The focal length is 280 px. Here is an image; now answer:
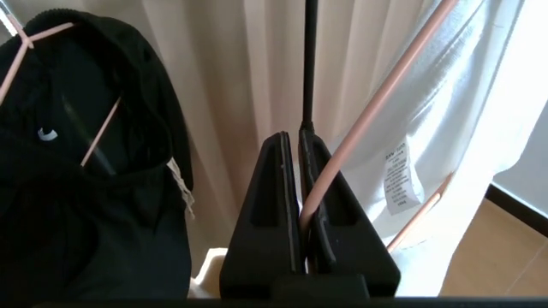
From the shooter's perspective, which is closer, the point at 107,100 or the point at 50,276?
the point at 50,276

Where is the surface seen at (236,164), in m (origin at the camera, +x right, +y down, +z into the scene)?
(-0.124, 0.031, 0.997)

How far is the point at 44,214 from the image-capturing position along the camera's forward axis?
25.2cm

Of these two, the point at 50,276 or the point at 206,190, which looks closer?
the point at 50,276

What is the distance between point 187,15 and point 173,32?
4.5 cm

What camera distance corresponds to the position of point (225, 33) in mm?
637

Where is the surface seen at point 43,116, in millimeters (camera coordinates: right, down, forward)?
(-246, -43, 296)

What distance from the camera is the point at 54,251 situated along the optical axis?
0.262m

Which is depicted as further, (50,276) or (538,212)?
(538,212)

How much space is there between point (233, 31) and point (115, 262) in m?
0.530

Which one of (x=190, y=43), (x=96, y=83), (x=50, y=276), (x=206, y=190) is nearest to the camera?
(x=50, y=276)

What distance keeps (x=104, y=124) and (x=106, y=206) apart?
12.1cm

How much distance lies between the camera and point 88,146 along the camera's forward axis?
1.136ft

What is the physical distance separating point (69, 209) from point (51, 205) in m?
0.017

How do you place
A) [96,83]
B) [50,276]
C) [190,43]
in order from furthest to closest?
1. [190,43]
2. [96,83]
3. [50,276]

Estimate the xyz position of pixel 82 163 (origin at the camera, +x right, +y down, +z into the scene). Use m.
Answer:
(-0.227, 0.009, 0.330)

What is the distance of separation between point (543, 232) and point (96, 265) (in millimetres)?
1699

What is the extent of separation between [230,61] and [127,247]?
500mm

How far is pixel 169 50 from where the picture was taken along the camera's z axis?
592 mm

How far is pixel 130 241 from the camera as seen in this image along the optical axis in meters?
0.366

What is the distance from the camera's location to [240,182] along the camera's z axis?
1.081 m

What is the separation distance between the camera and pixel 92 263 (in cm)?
29.4

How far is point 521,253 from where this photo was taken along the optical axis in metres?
1.205
